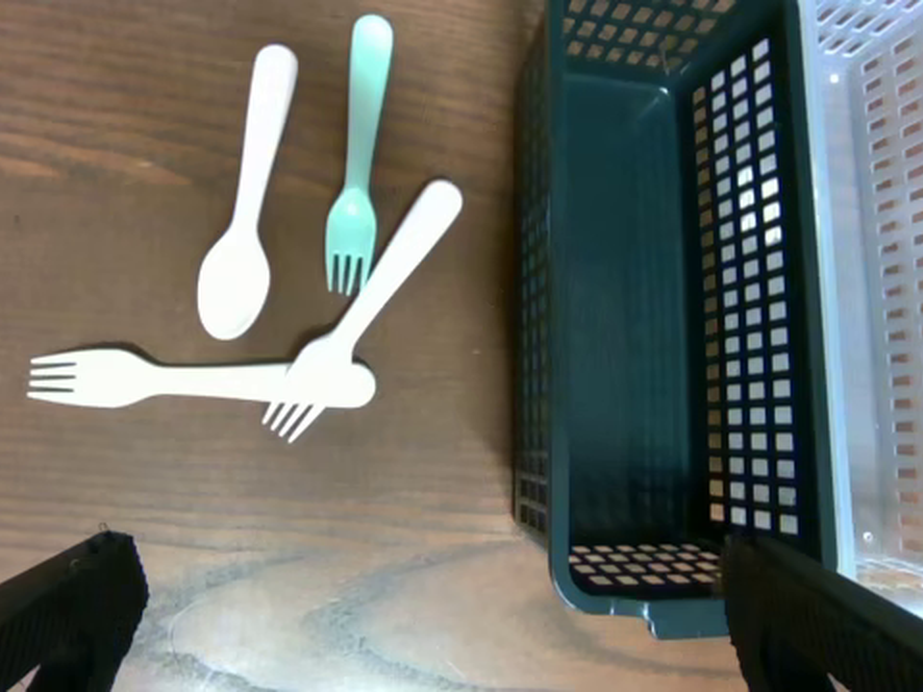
Is the dark basket at (675, 454) on the gripper's right or left side?
right
Relative to where the hand is now, is the green fork left or right?
left
Estimate the gripper-frame move that brings the fingertips to the white basket at (918, 79).
28.4 centimeters right, 5.4 centimeters up, 31.7 centimeters forward
Say how far the tool tip is from the white spoon at (235, 275).
23.8 centimeters
